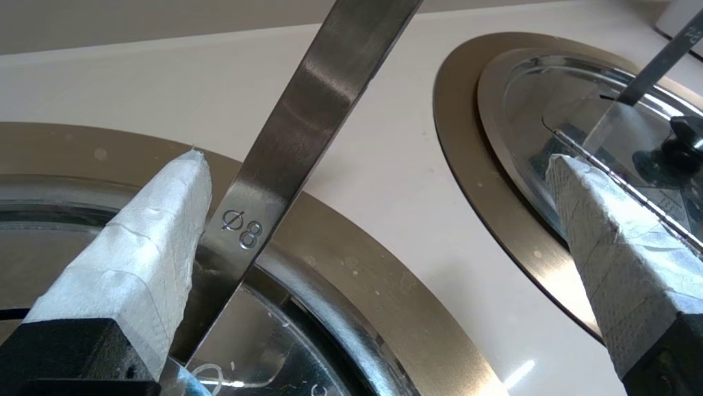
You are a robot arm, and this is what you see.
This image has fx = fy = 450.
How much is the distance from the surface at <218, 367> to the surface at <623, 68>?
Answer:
36.3 centimeters
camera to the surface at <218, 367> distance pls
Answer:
13.0 centimeters
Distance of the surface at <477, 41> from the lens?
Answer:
31.8 centimeters
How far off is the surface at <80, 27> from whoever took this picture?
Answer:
19.7 centimeters
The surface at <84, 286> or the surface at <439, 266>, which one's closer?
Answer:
the surface at <84, 286>
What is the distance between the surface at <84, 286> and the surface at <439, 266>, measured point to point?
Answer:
13.2 centimeters
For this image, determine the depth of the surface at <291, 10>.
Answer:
25.9 centimeters
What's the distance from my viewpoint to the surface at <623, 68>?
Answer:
34.6 centimeters
